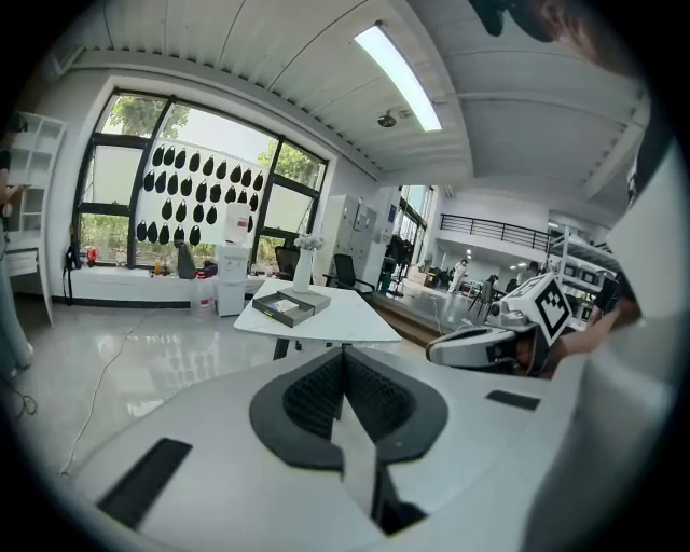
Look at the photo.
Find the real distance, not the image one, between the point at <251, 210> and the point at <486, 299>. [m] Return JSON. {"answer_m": 4.691}
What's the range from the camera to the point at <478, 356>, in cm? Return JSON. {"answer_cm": 13.9}
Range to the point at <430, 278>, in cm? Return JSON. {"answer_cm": 589.7}
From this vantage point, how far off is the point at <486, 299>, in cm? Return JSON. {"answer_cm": 276.5}
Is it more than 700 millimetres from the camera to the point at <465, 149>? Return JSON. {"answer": true}
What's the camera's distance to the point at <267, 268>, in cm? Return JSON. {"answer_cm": 240.1}
